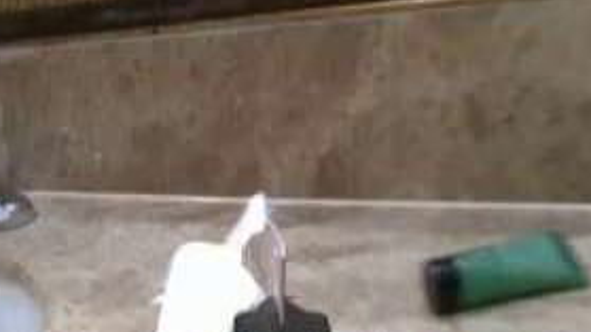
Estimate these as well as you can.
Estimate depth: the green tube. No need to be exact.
The green tube is at a depth of 43 cm.
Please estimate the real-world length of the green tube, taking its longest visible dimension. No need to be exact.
The actual length of the green tube is close to 10 cm.
